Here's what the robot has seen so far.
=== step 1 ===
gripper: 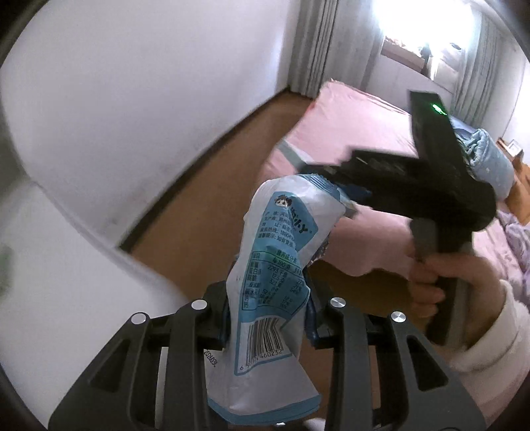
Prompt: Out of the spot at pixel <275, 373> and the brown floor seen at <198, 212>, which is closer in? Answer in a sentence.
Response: The spot at pixel <275, 373> is nearer.

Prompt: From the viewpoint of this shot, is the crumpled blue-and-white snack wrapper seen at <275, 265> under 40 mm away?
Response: No

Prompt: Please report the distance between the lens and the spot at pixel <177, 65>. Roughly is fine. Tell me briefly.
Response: Depth: 605 mm.

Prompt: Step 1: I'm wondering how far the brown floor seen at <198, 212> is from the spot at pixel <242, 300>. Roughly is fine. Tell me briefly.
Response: Around 934 mm.

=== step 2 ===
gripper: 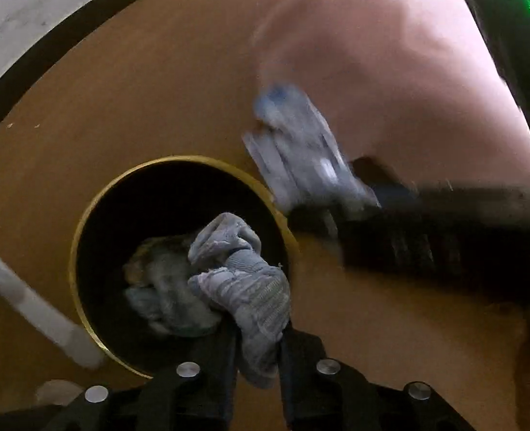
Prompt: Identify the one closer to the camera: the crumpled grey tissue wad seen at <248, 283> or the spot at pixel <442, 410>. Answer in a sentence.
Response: I'd say the spot at pixel <442, 410>.

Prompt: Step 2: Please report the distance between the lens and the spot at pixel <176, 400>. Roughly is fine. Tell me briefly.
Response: 57 mm.

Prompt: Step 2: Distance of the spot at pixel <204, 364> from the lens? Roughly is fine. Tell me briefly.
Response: Roughly 74 mm.

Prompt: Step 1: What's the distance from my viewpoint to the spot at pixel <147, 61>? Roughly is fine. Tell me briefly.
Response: Approximately 459 mm.

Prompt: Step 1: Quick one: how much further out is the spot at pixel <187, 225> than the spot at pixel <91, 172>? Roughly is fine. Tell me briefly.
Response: Close to 425 mm.

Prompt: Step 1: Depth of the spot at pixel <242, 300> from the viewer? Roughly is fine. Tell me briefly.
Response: Close to 77 mm.

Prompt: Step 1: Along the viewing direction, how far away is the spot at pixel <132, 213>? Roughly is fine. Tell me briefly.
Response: Approximately 766 mm.

